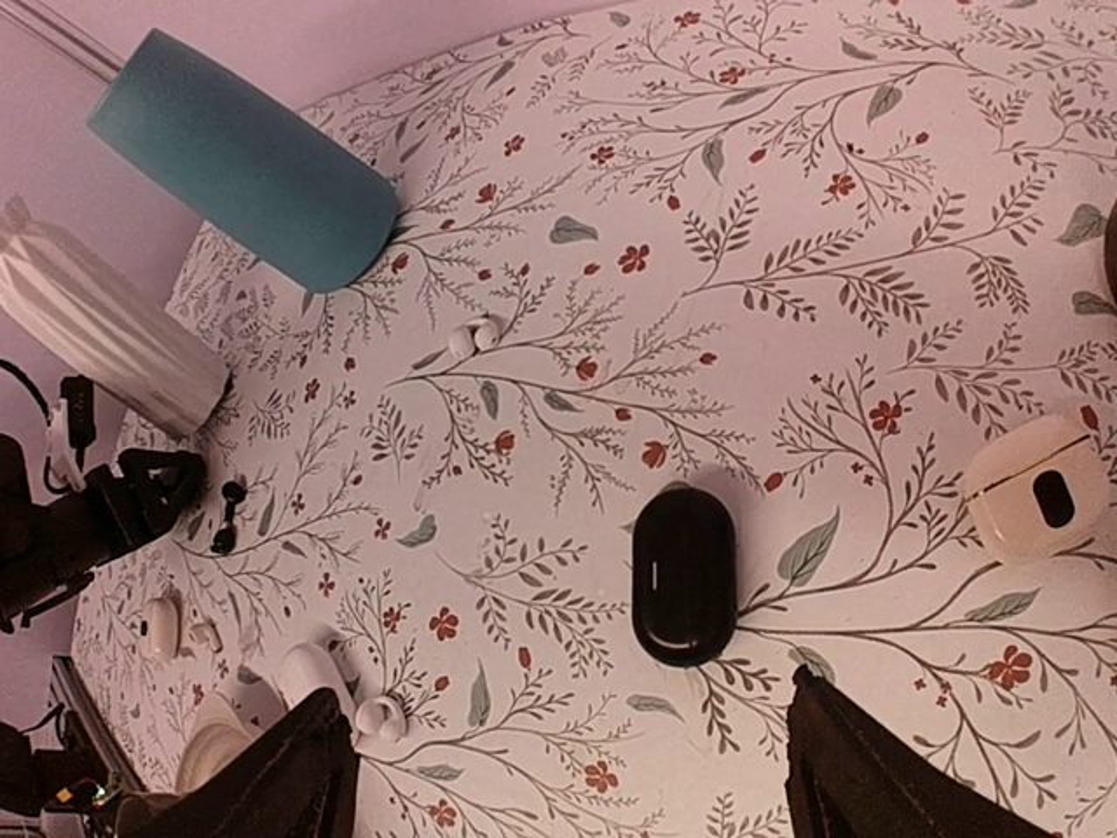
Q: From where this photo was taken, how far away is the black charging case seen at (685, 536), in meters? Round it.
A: About 0.21 m from the camera.
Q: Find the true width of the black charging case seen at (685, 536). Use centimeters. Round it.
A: It measures about 4 cm.
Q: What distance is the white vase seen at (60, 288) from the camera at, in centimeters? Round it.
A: It's roughly 30 cm from the lens.
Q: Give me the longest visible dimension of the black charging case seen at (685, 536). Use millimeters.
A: Maybe 65 mm.
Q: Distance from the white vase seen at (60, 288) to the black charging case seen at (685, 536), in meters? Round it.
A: About 0.42 m apart.
